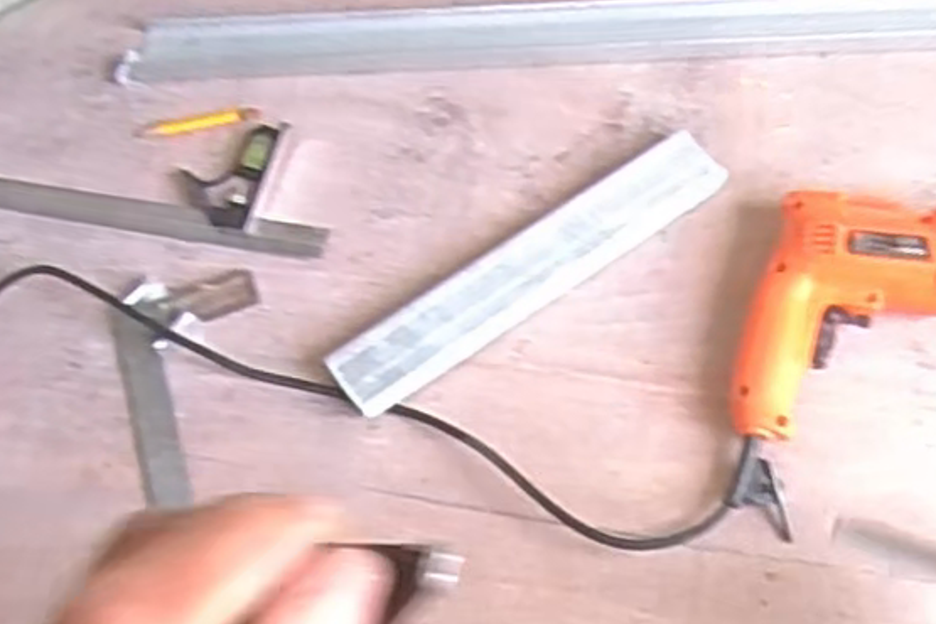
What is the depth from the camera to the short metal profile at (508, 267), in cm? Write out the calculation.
Opposite edges: (345, 391), (710, 154)
Physical size across the view ≈ 31.2 cm
Apparent size = √((710 - 345)² + (391 - 154)²) = 435 px
Focal length ≈ 1060 px
Depth = focal length · physical size / apparent size = 1060 · 31.2 / 435 = 76.0 cm
